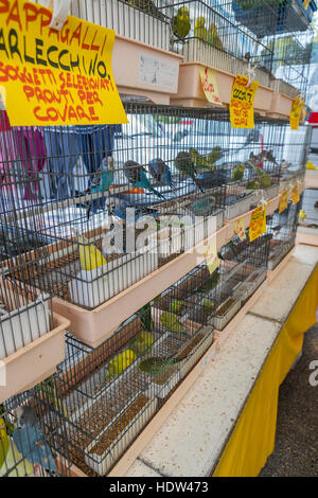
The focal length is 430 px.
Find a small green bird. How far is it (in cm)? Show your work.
Position in the image: (158, 365)
Edge pixels: (139, 368), (186, 357)
Size in the image = √((186 − 139)² + (368 − 357)²) = 48 px
True size ≈ 14.6 cm
Distance from the camera = focal length × true size / size in the image = 430 × 14.6 / 48 = 130.8 cm
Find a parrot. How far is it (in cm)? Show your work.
Position in the image: (33, 441)
Edge pixels: (17, 408), (50, 475)
Size in the image = √((50 − 17)² + (475 − 408)²) = 75 px
True size ≈ 16.7 cm
Distance from the camera = focal length × true size / size in the image = 430 × 16.7 / 75 = 95.7 cm
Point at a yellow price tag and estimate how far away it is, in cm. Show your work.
Position in the image: (243, 103)
Edge pixels: (242, 127), (244, 76)
Size in the image = √((244 − 242)² + (127 − 76)²) = 51 px
True size ≈ 16.3 cm
Distance from the camera = focal length × true size / size in the image = 430 × 16.3 / 51 = 137.4 cm
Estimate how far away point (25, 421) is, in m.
0.96
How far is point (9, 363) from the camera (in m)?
0.79
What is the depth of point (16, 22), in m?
0.70
